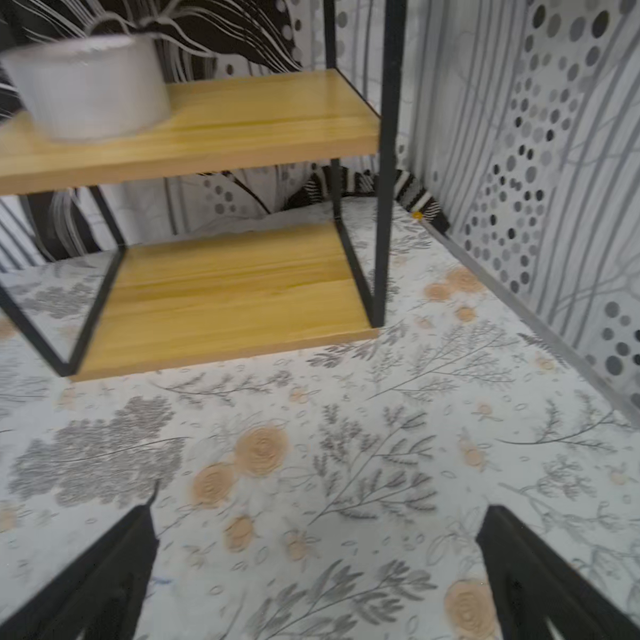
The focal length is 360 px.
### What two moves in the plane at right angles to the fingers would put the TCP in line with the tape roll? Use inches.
left: 5.8; up: 4.3

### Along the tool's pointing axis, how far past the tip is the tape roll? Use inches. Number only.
7.9

